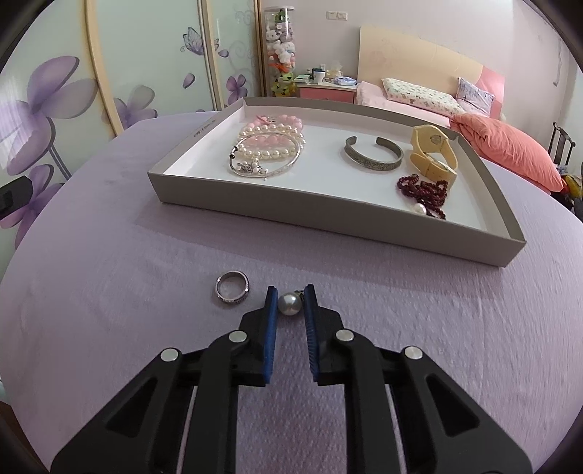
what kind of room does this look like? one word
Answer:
Bedroom
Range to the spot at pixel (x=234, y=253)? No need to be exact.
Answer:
15 cm.
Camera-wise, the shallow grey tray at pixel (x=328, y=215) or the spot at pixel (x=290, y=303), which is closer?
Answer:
The spot at pixel (x=290, y=303).
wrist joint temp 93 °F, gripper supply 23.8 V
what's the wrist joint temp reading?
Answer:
The wrist joint temp is 93 °F.
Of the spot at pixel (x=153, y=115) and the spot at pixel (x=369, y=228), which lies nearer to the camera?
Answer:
The spot at pixel (x=369, y=228).
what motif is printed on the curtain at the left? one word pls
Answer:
Flowers
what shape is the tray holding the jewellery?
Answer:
The tray is rectangular.
